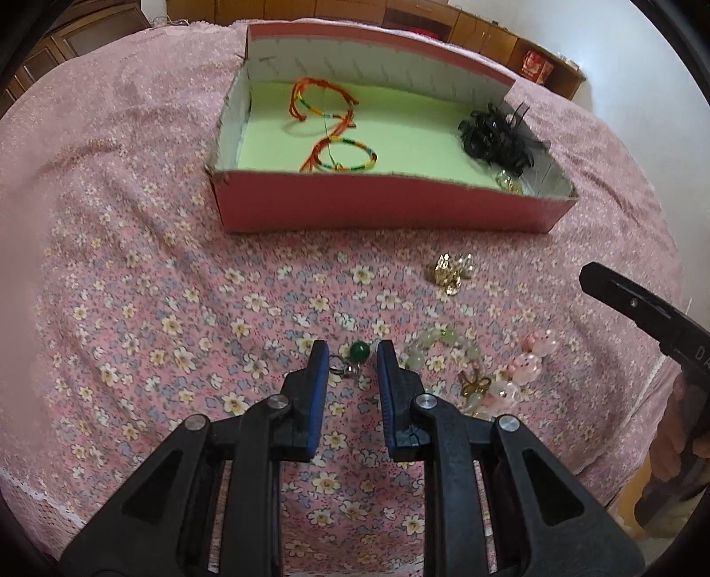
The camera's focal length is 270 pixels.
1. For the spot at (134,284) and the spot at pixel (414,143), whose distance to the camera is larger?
the spot at pixel (414,143)
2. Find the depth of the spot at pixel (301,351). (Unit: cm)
12.2 centimeters
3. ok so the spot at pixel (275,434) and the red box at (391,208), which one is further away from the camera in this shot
the red box at (391,208)
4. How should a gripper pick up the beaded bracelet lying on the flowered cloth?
Grip it gently and lift slowly so the string doesn't snap.
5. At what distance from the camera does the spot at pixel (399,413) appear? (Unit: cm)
7.5 centimeters
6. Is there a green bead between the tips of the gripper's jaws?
Yes, there is.
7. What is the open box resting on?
A pink flowered cloth
